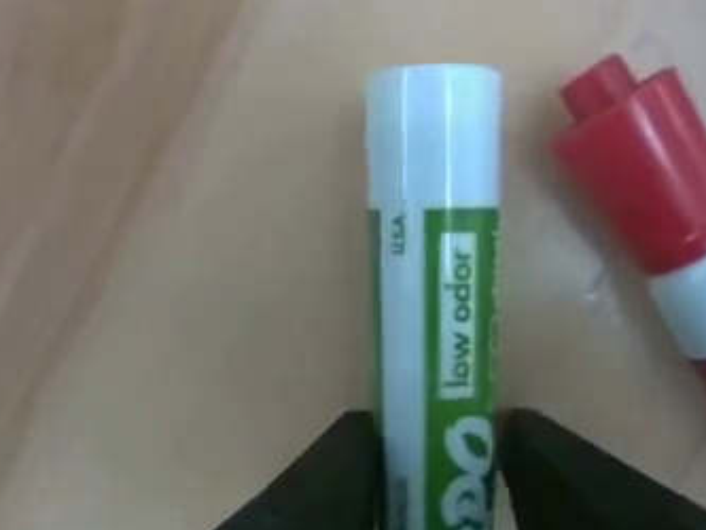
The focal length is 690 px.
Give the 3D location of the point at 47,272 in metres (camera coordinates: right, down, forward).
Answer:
(-0.041, 0.001, 0.093)

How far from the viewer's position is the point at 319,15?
0.087 metres

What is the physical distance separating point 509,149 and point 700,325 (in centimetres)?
3.2

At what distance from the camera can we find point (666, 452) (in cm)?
9.0

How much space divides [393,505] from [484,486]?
1.2cm

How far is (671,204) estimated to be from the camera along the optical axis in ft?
0.257

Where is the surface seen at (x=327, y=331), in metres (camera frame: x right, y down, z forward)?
(-0.003, 0.009, 0.092)

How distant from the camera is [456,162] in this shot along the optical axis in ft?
0.250

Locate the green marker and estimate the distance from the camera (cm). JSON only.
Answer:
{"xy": [435, 310], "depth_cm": 7.7}

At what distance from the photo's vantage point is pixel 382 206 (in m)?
0.079

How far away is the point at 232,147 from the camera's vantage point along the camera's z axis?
9.0 centimetres

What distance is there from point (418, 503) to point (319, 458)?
0.044 feet

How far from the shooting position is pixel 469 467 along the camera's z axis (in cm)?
8.1

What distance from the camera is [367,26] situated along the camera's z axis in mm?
87

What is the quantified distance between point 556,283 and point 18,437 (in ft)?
0.251
